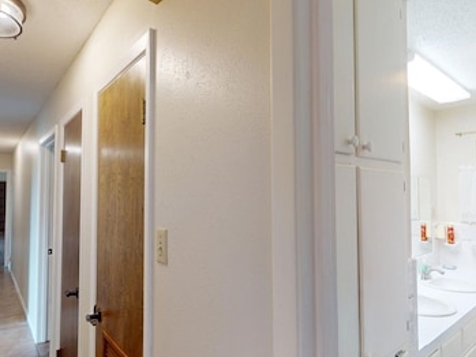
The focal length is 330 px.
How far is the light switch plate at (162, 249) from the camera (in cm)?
108.1
